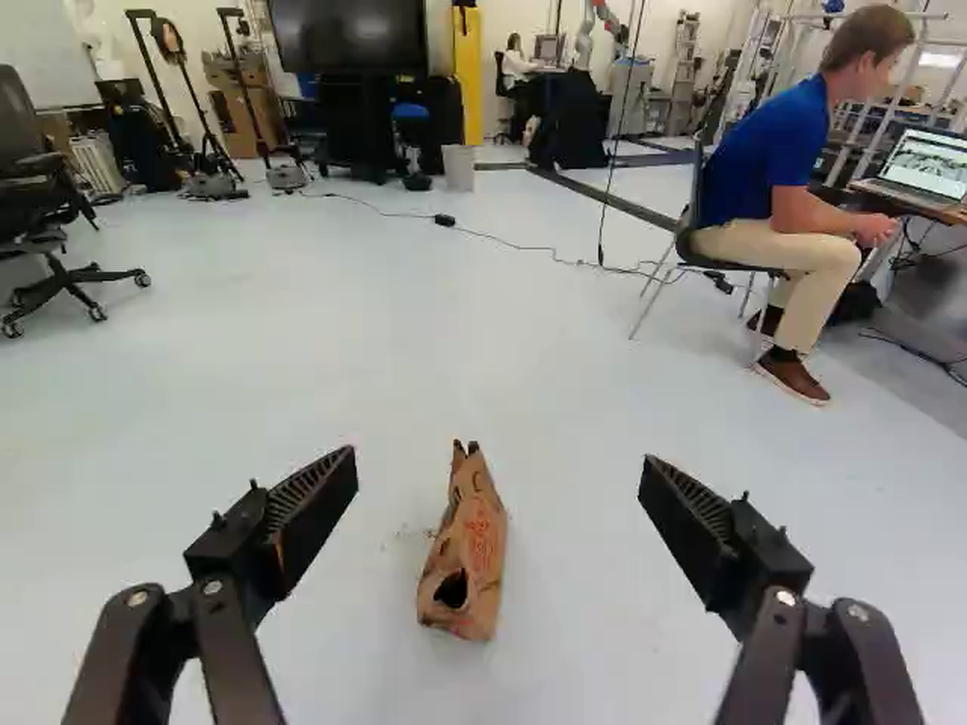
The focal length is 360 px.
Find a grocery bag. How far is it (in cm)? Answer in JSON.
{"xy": [479, 544], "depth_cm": 79.9}
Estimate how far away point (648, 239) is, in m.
2.903
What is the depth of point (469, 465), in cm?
81.4
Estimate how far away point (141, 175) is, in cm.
358.0
